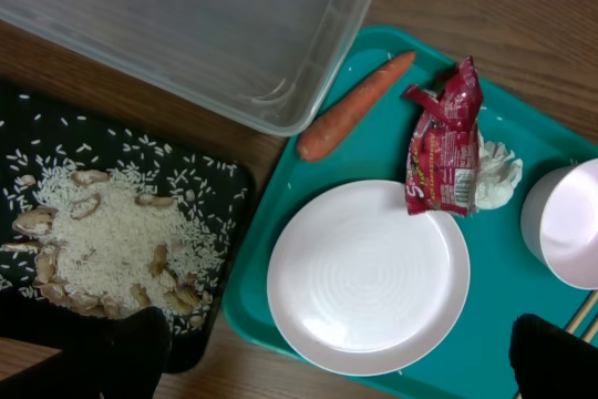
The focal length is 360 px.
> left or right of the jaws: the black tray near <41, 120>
left
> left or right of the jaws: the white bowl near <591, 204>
right
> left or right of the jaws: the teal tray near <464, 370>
right
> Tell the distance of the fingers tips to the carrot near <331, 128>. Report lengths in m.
about 0.218 m
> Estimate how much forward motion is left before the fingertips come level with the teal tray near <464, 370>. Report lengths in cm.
about 19.1 cm
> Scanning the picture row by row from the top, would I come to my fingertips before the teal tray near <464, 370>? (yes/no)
yes
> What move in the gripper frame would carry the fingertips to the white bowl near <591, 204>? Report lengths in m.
0.256 m right / 0.091 m down / 0.254 m forward
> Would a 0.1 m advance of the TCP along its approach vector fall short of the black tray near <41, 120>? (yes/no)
yes
